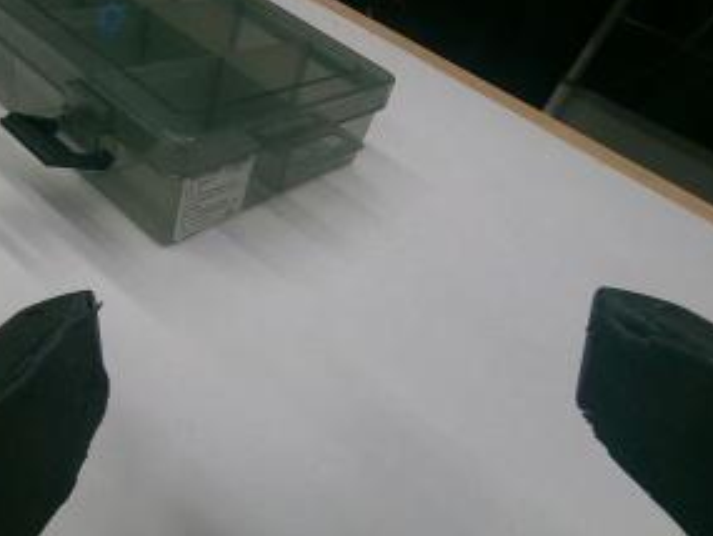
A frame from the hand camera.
The camera sees the spot at pixel (434,311) at a depth of 22.3 centimetres.
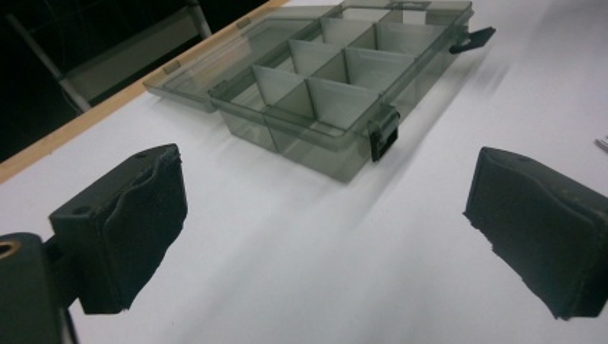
The camera sees the box at (337,73) at a depth of 25.5 centimetres.
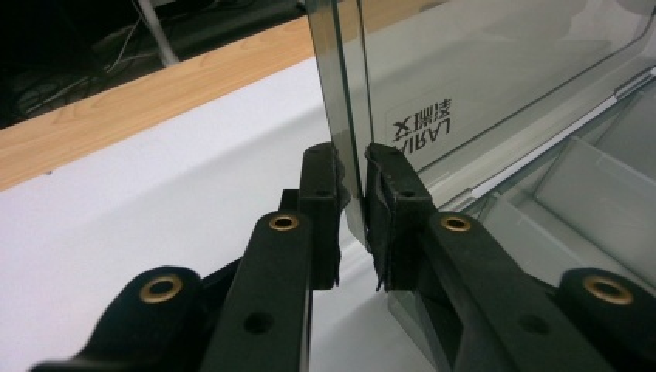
The camera sees the board at (443,78) at a depth of 10.9 centimetres.
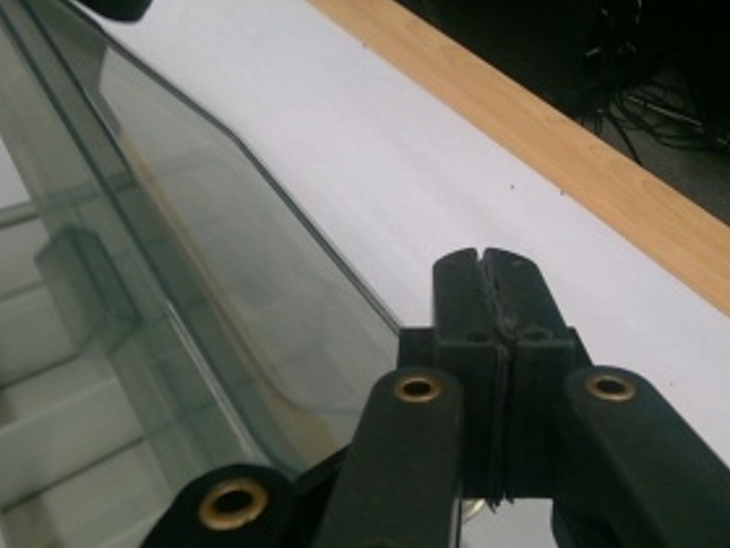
The camera sees the spot at pixel (431,58) at a depth of 46.9 centimetres.
